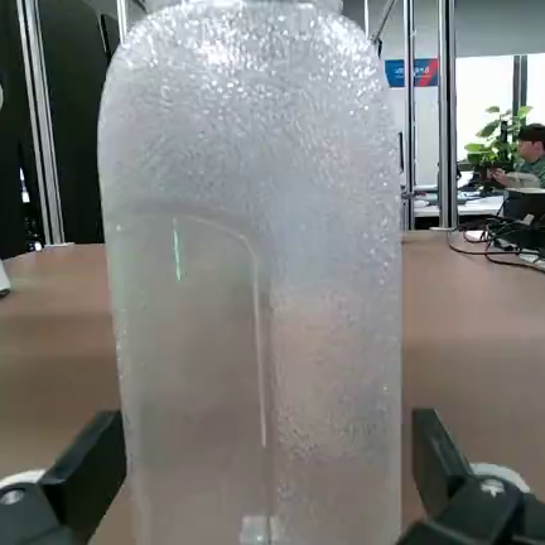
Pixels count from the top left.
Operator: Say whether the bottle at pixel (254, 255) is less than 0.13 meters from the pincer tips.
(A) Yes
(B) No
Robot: A
